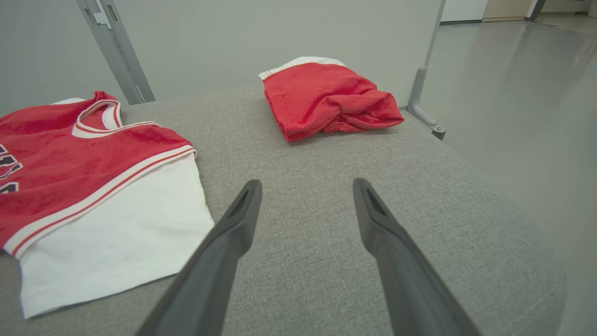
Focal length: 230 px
Q1. Depth estimate for pixel <61, 110>, please. I need it in centimeters. Number only.
A1. 28.4

Q2. camera to pixel <171, 206> distance pls
I need it in centimeters. Number only.
A2. 20.2

Q3. In terms of depth, which comes first from the camera: pixel <124, 227> or pixel <243, 145>?
A3. pixel <124, 227>

Q4. Can you tell how much farther the camera is from pixel <517, 86> than from pixel <349, 80>, in centimeters? Number only.
A4. 102.8

